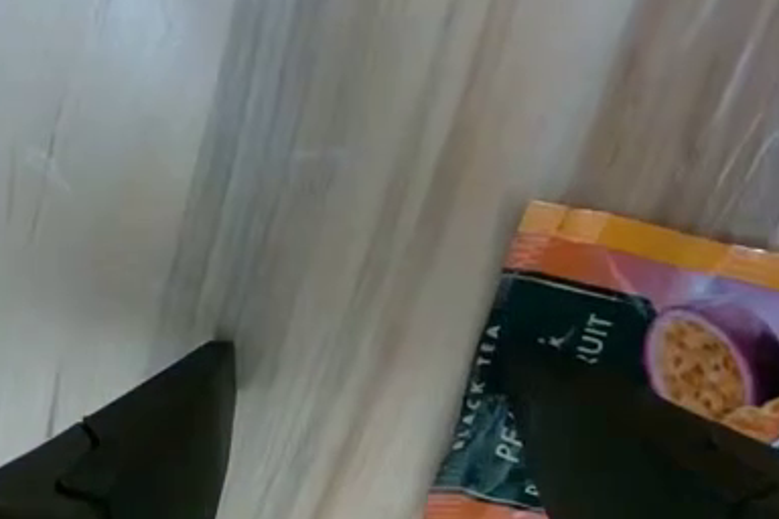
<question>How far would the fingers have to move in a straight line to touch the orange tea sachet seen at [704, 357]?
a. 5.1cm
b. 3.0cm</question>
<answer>a</answer>
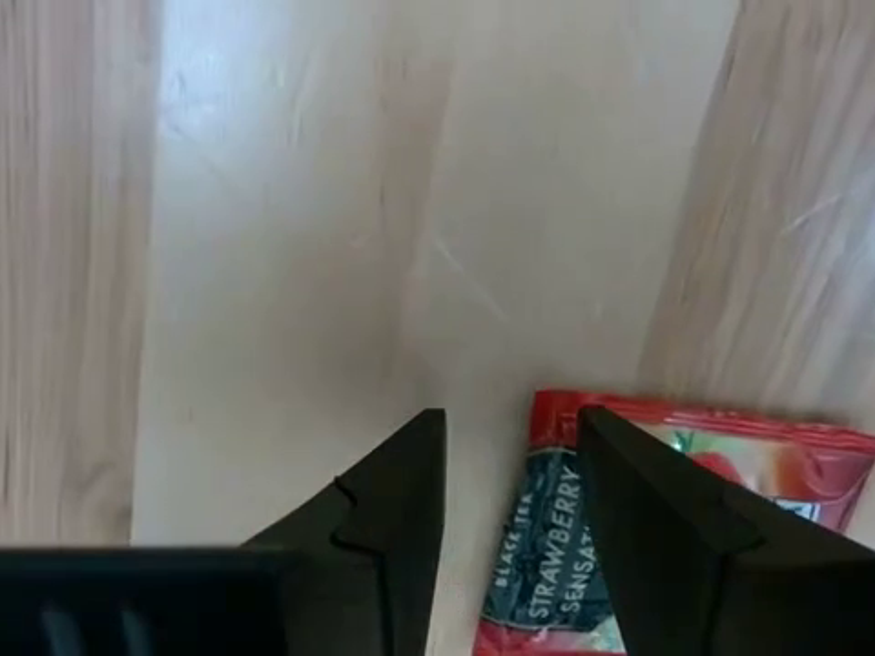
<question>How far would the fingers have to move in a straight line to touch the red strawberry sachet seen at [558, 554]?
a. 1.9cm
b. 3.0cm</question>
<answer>b</answer>
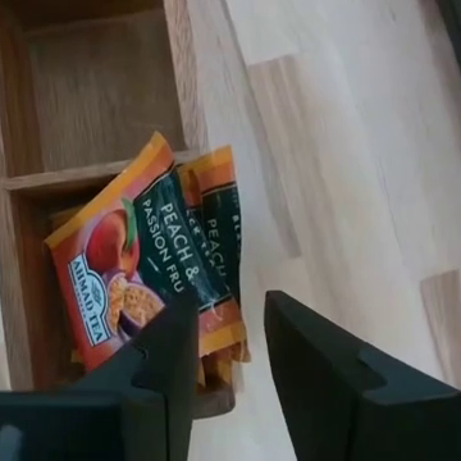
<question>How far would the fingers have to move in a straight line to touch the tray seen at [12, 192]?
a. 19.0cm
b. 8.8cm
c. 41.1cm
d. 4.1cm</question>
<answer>b</answer>
